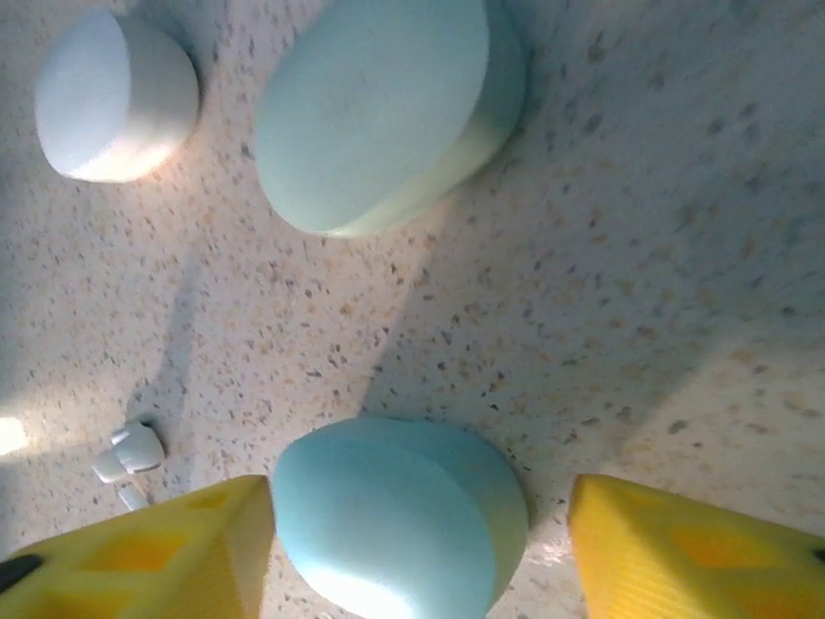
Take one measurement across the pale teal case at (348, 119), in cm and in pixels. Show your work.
Real size ~ 5.6 cm
Opposite edges: (255, 119), (518, 119)
Size in pixels = 518 - 255 = 263 px
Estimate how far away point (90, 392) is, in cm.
21.7
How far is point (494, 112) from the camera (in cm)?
8.8
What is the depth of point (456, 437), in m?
0.111
